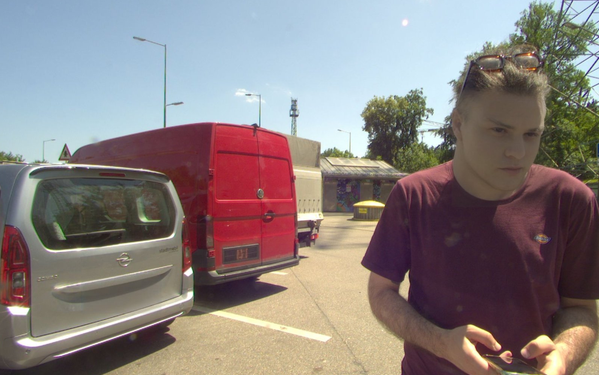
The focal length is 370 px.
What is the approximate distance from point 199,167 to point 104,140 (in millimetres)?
3169

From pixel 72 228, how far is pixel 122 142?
3.69 m

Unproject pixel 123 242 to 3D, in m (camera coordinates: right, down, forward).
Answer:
(-1.64, 0.48, 3.37)

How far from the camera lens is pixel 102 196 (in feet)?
10.7

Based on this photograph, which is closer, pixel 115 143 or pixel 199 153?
pixel 199 153

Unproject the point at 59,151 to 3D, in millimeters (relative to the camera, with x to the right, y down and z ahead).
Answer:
(-10824, -1496, 16694)

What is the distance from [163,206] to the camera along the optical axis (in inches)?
157

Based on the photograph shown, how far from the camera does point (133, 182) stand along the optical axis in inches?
141

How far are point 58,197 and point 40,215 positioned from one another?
0.33 meters

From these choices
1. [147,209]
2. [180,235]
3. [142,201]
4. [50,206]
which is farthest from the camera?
[142,201]

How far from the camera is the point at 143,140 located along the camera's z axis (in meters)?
6.07

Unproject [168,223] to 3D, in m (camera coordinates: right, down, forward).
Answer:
(-1.46, 0.36, 3.95)

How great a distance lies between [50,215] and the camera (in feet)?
10.2

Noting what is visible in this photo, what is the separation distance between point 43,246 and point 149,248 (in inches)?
34.3

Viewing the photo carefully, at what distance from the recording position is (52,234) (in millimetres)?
3071

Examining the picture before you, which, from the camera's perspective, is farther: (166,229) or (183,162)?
(183,162)

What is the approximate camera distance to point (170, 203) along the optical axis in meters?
3.93

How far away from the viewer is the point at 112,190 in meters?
3.38

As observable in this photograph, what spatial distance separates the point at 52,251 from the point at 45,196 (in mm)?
412

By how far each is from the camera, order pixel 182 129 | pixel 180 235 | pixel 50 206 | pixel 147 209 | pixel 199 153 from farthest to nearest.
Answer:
pixel 182 129 → pixel 199 153 → pixel 180 235 → pixel 147 209 → pixel 50 206

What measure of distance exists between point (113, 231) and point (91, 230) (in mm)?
192

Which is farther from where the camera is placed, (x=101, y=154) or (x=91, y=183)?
(x=101, y=154)

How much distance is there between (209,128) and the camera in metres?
5.09
